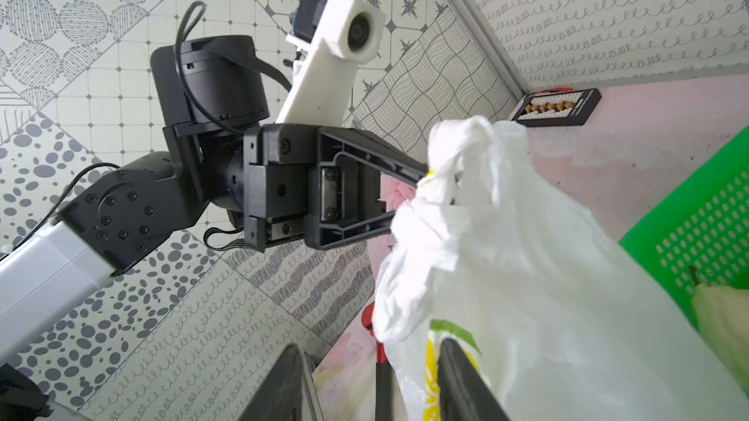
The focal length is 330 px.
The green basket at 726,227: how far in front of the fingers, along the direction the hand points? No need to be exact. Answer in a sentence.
The forward distance from the fingertips along the tool axis to the green basket at 726,227 is 7 in.
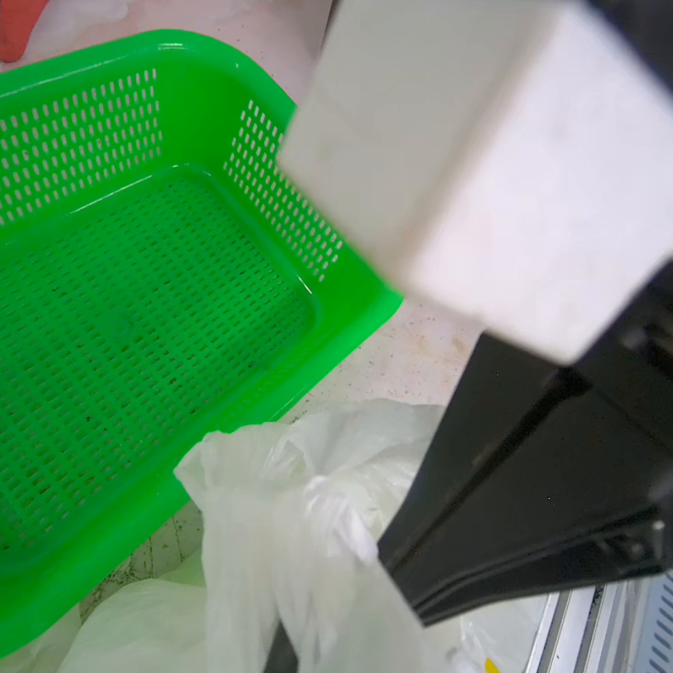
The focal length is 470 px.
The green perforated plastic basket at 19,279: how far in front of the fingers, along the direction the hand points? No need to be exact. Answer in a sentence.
The forward distance from the fingertips along the tool axis to the green perforated plastic basket at 19,279 is 11 in.
